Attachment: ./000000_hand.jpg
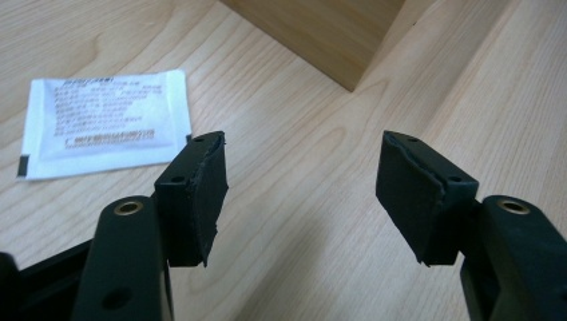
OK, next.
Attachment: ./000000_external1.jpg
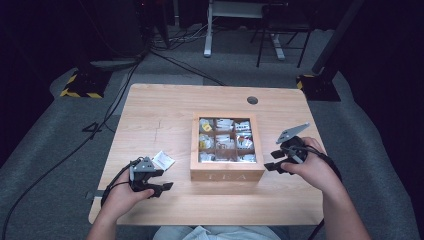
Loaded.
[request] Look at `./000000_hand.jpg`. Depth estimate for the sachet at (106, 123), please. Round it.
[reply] Roughly 13 cm from the viewpoint.
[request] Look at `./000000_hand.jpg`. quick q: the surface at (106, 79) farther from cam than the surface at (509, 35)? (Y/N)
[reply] N
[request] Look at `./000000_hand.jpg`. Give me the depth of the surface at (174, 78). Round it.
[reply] The depth is 14 cm.
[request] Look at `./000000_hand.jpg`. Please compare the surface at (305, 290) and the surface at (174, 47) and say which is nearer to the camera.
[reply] The surface at (305, 290) is nearer.
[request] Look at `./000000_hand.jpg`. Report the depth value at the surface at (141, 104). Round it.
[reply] About 13 cm.
